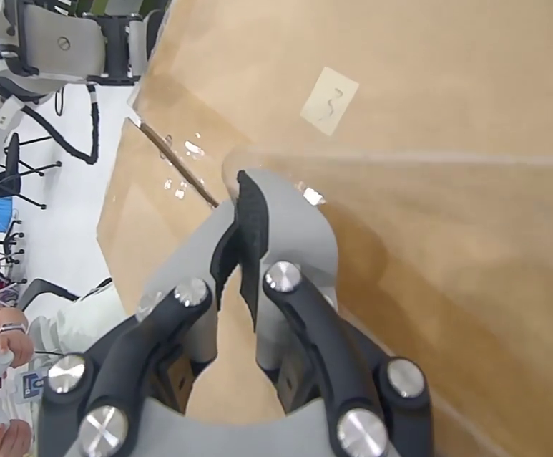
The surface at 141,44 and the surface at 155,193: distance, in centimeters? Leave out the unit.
11.0
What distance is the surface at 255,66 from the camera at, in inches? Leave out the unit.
6.0
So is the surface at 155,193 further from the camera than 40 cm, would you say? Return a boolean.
False
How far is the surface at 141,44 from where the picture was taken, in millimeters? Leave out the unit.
222
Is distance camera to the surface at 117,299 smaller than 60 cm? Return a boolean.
False
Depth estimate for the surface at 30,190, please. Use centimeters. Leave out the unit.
327.7
